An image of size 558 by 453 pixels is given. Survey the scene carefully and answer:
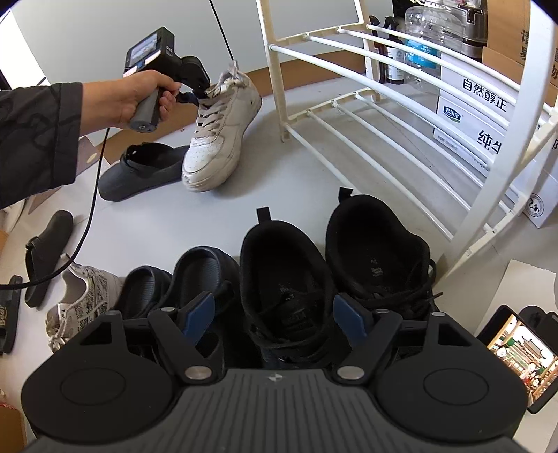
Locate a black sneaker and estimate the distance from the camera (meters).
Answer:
(286, 279), 0.305 meters

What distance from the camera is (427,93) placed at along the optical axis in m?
0.531

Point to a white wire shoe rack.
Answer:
(384, 122)

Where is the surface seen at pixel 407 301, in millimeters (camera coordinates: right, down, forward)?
(111, 54, 201)

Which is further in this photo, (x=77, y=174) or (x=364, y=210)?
(x=77, y=174)

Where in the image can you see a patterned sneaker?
[80,296]

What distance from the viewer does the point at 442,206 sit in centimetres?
33.9

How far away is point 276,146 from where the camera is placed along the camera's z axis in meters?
0.512

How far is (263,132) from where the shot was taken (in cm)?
55.3

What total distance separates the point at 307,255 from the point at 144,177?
43.3 centimetres

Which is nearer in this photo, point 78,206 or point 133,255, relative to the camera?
point 133,255

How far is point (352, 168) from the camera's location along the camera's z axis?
0.426 m

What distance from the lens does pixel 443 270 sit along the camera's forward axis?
0.229 m

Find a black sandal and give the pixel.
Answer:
(45, 251)

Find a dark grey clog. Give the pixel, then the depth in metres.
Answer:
(140, 174), 0.504 metres

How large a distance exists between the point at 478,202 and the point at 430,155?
11.56 inches

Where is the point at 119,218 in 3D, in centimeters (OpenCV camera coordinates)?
(-37.4, -4.9, 52.8)

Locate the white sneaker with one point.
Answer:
[216, 139]

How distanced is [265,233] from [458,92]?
257mm

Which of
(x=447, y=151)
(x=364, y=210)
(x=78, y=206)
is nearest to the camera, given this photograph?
(x=364, y=210)

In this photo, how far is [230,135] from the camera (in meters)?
0.435

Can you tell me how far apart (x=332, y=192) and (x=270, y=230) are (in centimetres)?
18.1

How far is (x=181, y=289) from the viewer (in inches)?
12.67
